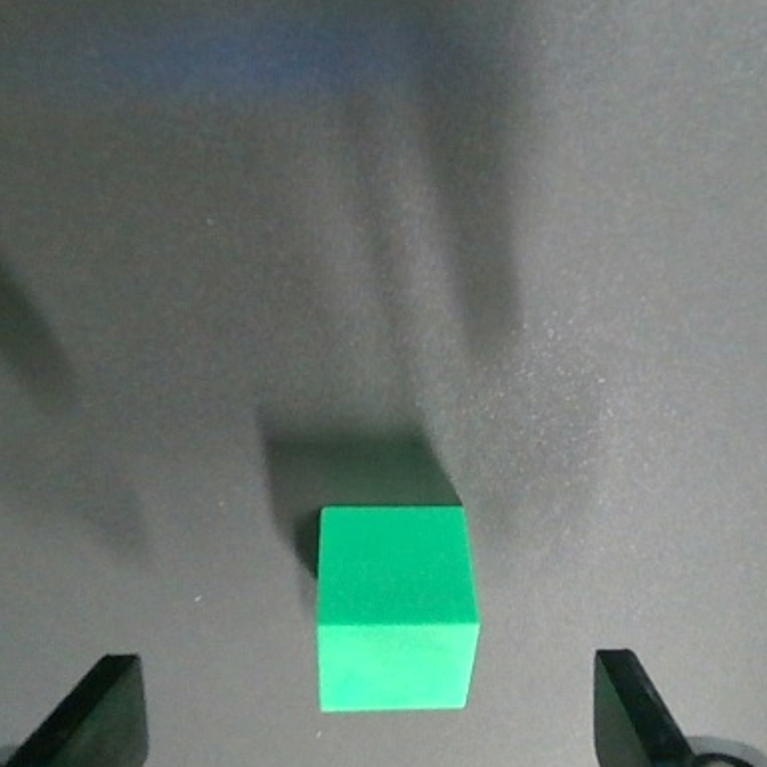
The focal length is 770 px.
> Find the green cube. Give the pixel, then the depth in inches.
(397, 608), 6.6 inches
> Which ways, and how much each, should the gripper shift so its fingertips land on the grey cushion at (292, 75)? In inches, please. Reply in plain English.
I'd need a view that shows the grey cushion, and this one doesn't.
